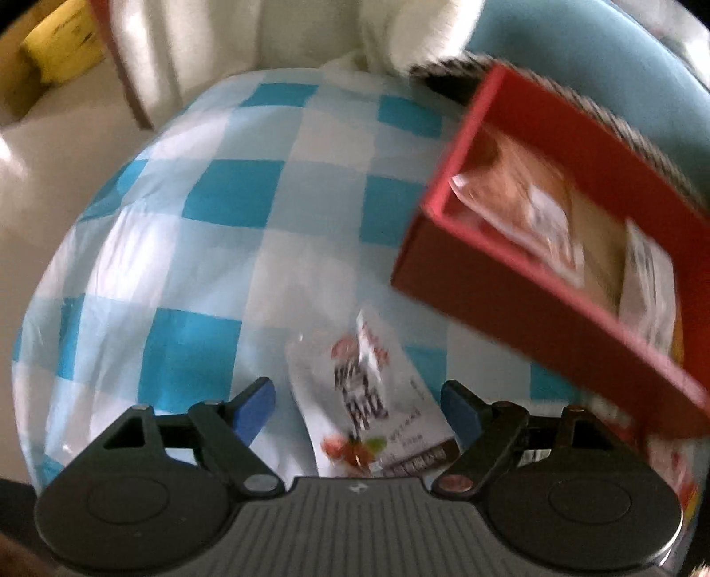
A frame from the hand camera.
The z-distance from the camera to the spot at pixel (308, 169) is 19.9 centimeters.
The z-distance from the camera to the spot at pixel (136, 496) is 4.6 centimeters.
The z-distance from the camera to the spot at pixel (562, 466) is 5.5 centimeters.
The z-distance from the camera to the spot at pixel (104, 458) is 5.4 centimeters.
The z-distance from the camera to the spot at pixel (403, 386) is 14.5 centimeters.
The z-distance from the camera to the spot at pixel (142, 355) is 15.2 centimeters.
